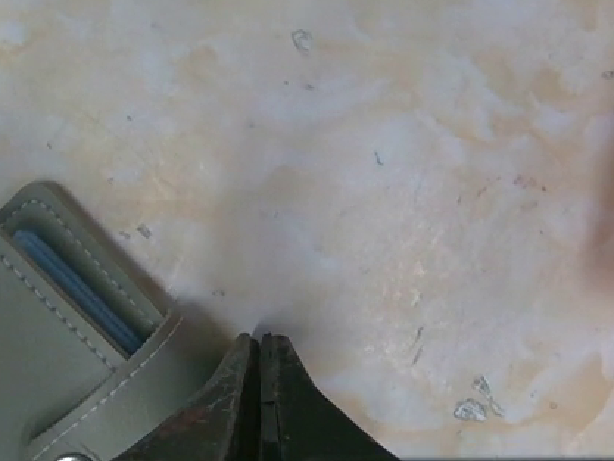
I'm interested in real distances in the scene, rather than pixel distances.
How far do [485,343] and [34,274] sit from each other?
0.340ft

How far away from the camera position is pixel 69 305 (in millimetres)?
129

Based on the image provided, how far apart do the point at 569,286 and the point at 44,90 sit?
5.05 inches

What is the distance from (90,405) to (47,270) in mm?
30

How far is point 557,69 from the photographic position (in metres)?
0.144

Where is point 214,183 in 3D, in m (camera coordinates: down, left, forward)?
(-0.011, 0.021, 0.144)

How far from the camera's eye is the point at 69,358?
0.429 ft

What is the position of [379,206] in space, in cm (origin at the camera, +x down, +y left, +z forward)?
(-0.5, -1.6, 14.7)

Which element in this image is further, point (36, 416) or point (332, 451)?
point (36, 416)

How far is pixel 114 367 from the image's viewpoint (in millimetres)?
131

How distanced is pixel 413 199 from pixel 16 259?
87mm

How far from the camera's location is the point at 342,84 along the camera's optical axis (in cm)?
14.2

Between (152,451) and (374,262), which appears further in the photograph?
(374,262)

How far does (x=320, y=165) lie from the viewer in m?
0.145

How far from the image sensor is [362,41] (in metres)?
0.141

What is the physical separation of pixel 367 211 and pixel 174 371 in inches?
2.22

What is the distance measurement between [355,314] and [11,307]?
76mm

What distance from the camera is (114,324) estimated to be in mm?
136

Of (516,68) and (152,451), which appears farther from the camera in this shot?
(516,68)

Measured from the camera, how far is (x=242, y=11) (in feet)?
0.455

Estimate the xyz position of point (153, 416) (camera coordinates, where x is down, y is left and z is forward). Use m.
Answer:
(0.040, 0.033, 0.134)
